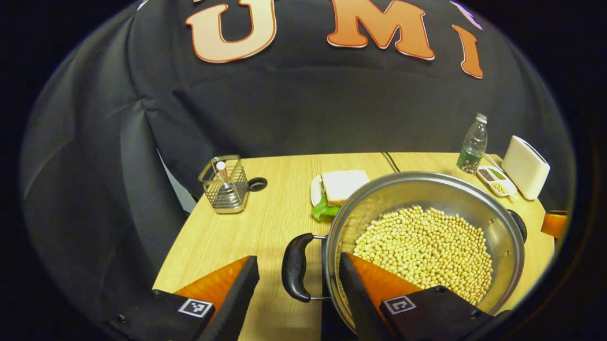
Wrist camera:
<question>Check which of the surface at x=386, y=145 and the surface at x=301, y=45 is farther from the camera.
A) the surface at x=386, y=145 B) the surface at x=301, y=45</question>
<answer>A</answer>
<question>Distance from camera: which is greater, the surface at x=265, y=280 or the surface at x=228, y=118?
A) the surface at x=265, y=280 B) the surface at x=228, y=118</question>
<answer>B</answer>
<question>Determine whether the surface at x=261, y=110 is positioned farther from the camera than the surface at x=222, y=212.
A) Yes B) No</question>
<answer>A</answer>
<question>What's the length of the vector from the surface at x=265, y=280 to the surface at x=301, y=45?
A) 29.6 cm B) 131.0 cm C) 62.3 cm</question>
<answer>C</answer>
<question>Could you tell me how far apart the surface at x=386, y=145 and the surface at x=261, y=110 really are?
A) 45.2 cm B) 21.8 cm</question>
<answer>A</answer>
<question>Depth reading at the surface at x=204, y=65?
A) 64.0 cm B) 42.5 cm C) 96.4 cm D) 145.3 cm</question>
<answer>B</answer>
